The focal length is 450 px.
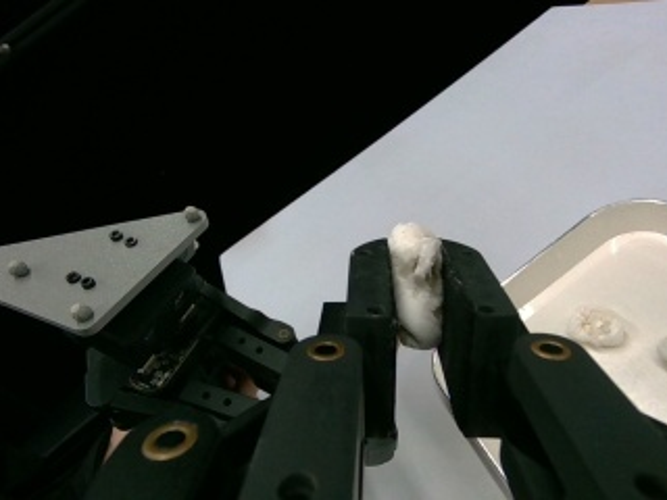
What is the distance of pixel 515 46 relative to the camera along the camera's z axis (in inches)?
20.07

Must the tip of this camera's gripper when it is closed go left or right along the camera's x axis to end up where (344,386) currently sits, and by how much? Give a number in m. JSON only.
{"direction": "left", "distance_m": 0.017}

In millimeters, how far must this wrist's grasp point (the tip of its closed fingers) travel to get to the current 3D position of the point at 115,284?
107

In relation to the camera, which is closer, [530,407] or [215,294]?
[530,407]

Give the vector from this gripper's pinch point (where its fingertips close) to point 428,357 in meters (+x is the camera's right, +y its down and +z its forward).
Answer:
(0.037, 0.057, 0.151)

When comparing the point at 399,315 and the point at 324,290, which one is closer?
the point at 399,315

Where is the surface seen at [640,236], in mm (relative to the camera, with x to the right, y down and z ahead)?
(166, -7, 230)

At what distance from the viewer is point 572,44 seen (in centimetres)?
43.5

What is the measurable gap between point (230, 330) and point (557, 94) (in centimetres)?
34.6

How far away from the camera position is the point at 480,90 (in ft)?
1.573

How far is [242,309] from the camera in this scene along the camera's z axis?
21.7cm

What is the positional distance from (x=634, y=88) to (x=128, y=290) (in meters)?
0.369

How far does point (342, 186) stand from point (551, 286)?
0.983 feet

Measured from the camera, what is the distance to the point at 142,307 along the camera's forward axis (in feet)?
0.577

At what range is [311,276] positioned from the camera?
0.409 metres

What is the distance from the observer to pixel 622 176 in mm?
272

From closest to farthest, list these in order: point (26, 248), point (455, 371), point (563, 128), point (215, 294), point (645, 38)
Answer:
point (455, 371)
point (26, 248)
point (215, 294)
point (563, 128)
point (645, 38)

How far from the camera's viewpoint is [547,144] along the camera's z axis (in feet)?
1.120

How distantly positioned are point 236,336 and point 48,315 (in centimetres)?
7.6

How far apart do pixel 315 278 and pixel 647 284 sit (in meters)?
0.255

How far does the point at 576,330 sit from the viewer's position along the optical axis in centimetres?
20.7

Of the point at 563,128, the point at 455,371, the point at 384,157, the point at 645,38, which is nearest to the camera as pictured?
the point at 455,371

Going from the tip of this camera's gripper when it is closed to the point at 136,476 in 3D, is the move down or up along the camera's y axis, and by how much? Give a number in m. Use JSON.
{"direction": "down", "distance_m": 0.019}

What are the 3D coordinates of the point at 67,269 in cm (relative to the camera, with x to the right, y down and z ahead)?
(-9.3, 0.7, 16.8)

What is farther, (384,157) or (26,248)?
(384,157)

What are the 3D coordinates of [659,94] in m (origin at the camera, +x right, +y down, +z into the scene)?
(0.234, -0.112, 0.304)

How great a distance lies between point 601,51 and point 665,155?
0.606 ft
